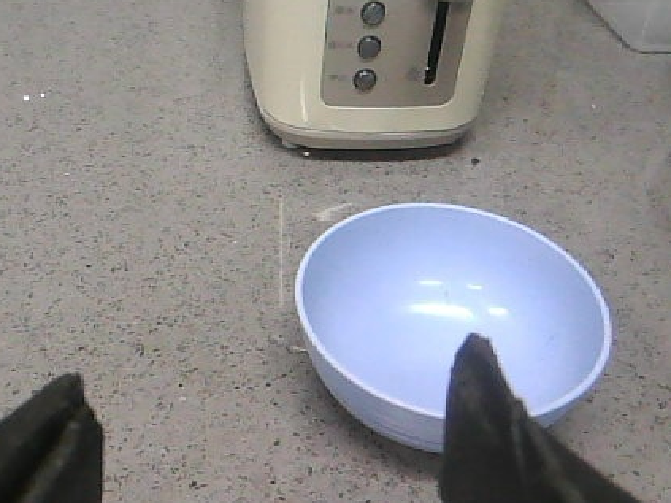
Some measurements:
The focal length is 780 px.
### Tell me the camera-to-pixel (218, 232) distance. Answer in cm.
Maybe 44.8 cm.

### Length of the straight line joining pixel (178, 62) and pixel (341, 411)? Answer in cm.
Best guess: 35.5 cm.

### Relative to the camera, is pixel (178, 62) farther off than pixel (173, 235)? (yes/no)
Yes.

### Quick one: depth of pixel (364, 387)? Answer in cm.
29.5 cm.

